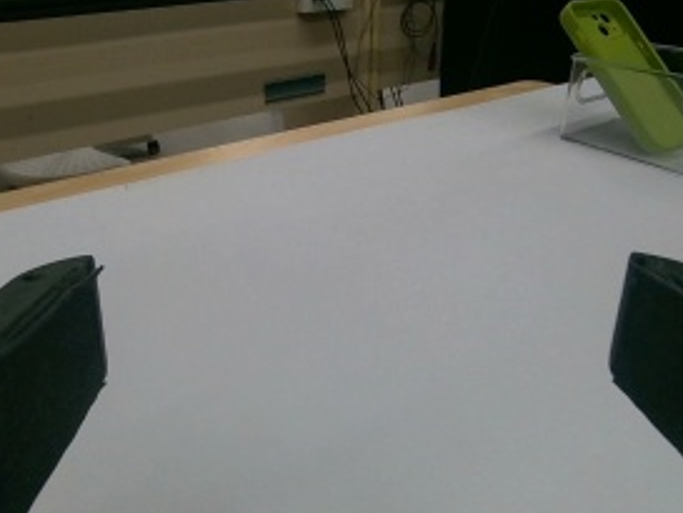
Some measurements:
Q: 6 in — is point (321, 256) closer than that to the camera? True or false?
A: false
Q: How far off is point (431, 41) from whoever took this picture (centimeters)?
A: 179.9
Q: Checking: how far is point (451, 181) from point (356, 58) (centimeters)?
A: 137.0
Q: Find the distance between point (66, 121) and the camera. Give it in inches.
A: 51.3
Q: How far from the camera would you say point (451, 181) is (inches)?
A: 16.9
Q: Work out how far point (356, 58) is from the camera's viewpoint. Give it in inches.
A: 66.2
